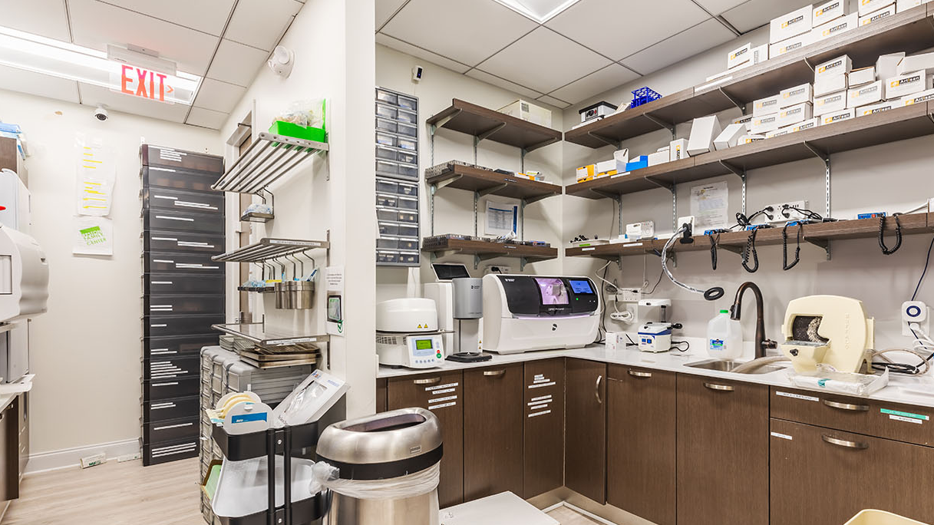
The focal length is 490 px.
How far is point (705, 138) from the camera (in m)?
2.742
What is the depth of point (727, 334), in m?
2.637
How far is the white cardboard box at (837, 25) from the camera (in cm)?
224.2
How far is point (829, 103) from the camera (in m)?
2.273
